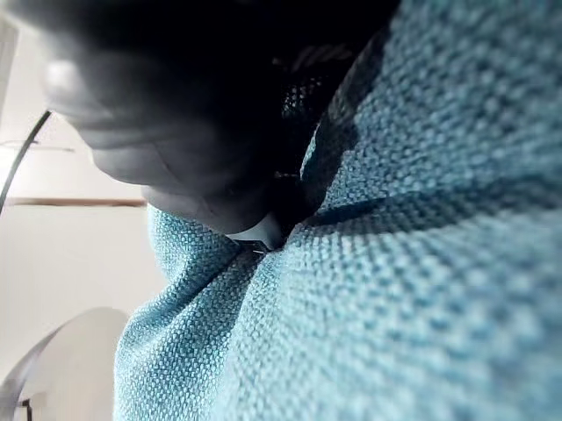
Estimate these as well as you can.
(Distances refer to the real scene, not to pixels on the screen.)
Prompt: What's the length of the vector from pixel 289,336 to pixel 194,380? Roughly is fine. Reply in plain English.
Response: Straight line: 43 mm.

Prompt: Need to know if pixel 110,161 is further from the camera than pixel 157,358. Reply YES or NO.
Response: NO

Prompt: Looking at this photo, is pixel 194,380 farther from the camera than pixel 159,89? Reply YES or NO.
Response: YES

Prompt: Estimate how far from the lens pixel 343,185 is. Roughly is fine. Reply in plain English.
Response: Maybe 73 mm.

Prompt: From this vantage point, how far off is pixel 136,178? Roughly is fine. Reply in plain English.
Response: I'd estimate 70 mm.

